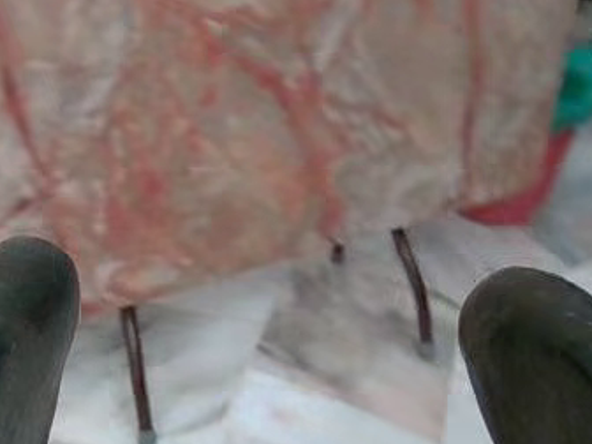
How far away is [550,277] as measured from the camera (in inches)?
3.86

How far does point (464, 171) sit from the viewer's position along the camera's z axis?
3.363 feet

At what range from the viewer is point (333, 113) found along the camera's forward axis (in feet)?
2.895

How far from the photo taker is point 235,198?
2.894 ft

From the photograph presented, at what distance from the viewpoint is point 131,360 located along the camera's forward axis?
95.3cm

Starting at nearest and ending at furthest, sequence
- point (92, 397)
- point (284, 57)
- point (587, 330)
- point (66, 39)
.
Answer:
point (587, 330) < point (66, 39) < point (284, 57) < point (92, 397)

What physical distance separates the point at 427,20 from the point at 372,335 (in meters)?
0.516

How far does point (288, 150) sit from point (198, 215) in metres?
0.135

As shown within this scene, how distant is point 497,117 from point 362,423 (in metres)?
0.466

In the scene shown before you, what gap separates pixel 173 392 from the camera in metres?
1.063

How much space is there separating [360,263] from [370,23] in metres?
0.545

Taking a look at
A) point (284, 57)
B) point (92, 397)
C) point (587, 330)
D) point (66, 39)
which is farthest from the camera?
point (92, 397)

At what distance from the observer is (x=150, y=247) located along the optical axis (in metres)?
0.863

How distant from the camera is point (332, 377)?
1094mm

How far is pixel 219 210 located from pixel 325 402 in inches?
14.11

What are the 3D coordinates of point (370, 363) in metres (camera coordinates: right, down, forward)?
(0.115, 0.222, 1.120)

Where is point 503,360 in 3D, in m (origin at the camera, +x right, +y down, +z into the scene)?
(0.026, 0.018, 0.093)

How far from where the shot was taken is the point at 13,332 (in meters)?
0.073

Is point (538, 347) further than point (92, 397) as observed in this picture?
No

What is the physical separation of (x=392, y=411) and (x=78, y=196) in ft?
1.816

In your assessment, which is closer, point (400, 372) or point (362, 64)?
point (362, 64)

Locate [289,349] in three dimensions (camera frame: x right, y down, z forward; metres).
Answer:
(-0.011, 0.205, 1.139)

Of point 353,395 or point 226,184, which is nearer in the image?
point 226,184
